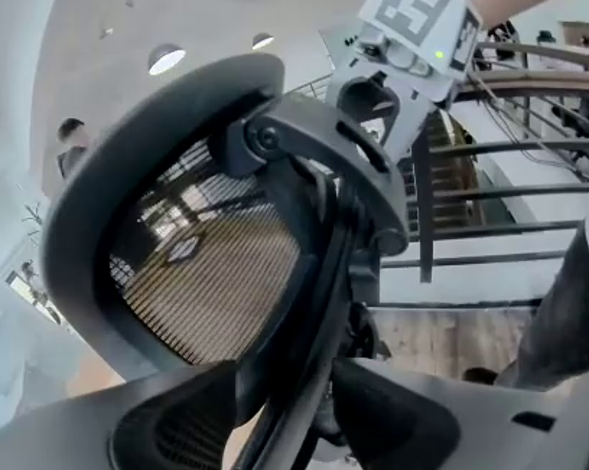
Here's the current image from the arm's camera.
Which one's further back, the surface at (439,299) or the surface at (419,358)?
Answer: surface at (439,299)
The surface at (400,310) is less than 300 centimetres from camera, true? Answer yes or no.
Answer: yes
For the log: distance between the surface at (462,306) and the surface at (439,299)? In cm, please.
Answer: 12.5
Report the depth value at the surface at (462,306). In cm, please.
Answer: 92.1
